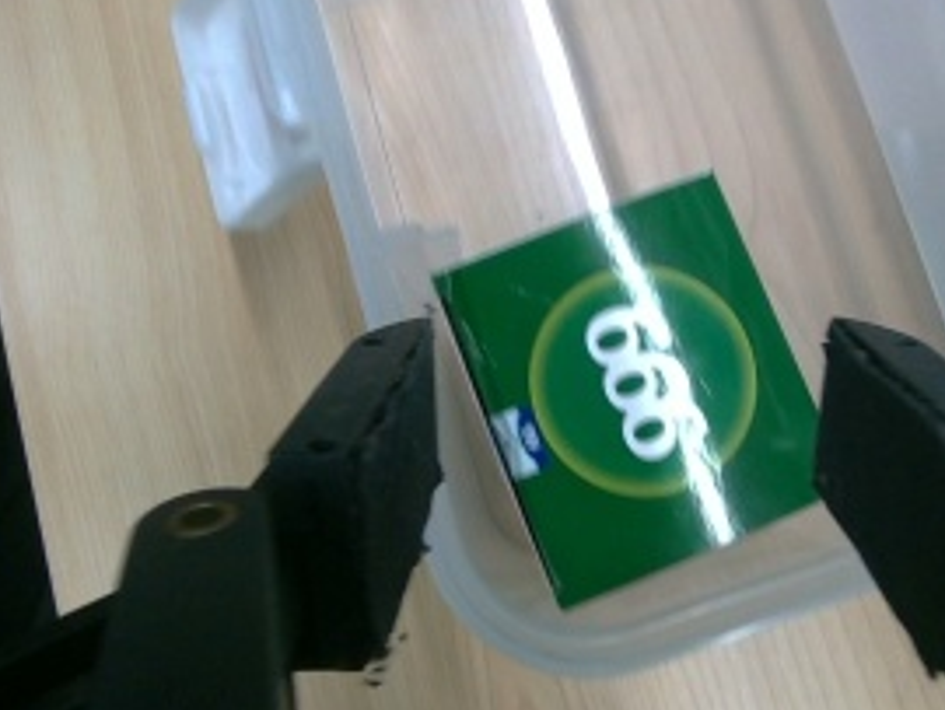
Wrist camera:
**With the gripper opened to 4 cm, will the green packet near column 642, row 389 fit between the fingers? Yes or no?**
No.

